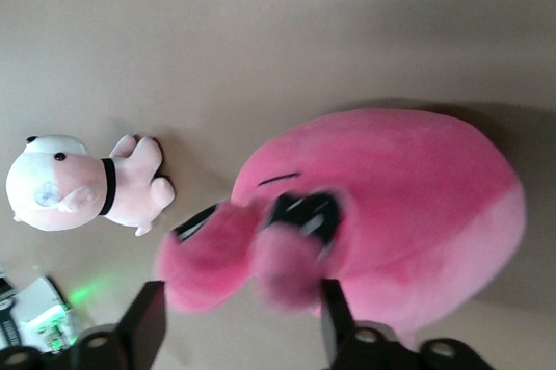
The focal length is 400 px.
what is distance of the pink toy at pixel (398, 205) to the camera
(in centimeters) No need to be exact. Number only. 19
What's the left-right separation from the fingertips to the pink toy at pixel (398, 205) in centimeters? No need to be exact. right 7
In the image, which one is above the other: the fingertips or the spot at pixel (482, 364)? the fingertips
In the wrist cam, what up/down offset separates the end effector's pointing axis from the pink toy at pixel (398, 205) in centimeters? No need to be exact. up 3
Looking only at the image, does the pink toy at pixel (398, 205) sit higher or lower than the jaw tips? higher
